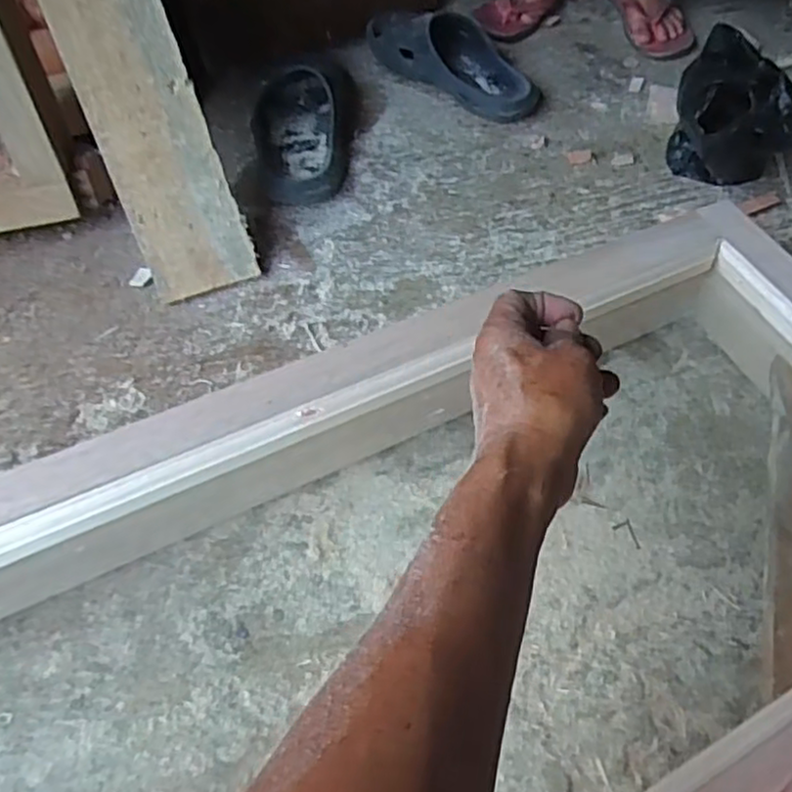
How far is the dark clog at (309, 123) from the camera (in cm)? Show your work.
Opposite edges: (304, 58), (304, 205)
True span ≈ 18.5 cm
Span in the image = 205 − 58 = 147 px
Focal length ≈ 710 px
Depth = focal length × true span / span in the image = 710 × 18.5 / 147 = 89.4 cm
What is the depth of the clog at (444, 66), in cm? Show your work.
Opposite edges: (370, 20), (539, 106)
True span ≈ 26.3 cm
Span in the image = √((539 − 370)² + (106 − 20)²) = 190 px
Depth = focal length × true span / span in the image = 710 × 26.3 / 190 = 98.3 cm
